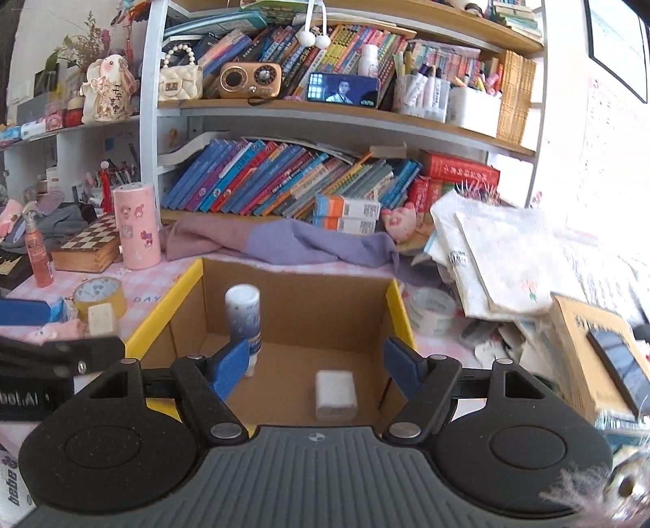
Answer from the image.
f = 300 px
I want the one farther from the camera, the white eraser block at (102,319) or the spot at (206,410). -> the white eraser block at (102,319)
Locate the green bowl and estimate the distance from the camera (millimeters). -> can't see any green bowl
At what distance from the camera does the yellow-rimmed cardboard box at (398,309) appear? -> 305 millimeters
How far apart are the spot at (77,207) and the spot at (392,136) in real space, point to point? -> 894 millimeters
Is the spot at (341,101) nearer the camera than the spot at (270,281) is? Yes or no? -> no
